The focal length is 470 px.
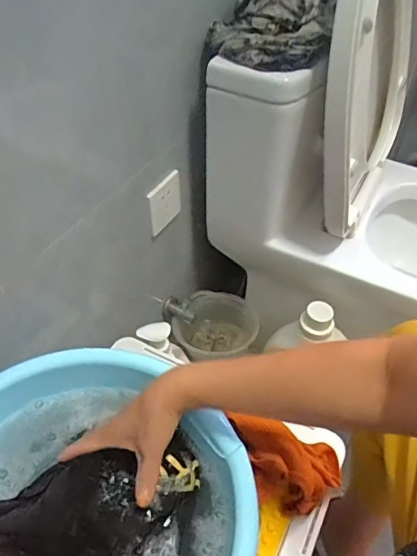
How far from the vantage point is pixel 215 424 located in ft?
1.686

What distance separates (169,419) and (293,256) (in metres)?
0.456

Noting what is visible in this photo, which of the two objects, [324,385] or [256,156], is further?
[256,156]

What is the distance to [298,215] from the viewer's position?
2.798ft

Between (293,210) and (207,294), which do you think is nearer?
(293,210)

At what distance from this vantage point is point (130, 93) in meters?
0.717

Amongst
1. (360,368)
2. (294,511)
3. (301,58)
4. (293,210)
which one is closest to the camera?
(360,368)

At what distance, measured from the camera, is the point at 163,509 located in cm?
49.3

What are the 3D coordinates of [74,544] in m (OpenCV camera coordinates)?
(-0.128, 0.254, 0.448)

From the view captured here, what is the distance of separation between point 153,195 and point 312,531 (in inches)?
20.66

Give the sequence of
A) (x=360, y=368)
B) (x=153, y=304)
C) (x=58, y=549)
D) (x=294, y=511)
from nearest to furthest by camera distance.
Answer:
(x=360, y=368) → (x=58, y=549) → (x=294, y=511) → (x=153, y=304)

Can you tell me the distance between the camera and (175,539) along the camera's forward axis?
472 mm

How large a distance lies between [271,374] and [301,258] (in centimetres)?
44.6

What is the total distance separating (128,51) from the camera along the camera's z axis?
26.29 inches

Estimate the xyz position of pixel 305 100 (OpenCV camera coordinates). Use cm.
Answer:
(13.9, -25.6, 67.6)

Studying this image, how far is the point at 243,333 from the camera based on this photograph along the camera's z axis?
1019mm

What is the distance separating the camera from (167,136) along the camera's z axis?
2.525 feet

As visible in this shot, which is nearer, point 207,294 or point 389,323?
point 389,323

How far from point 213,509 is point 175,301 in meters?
0.537

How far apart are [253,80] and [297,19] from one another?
10.9cm

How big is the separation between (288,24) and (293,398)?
0.536 m

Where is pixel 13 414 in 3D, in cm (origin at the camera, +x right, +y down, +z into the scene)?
(-23.1, 16.2, 55.2)

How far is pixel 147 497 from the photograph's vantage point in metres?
0.461
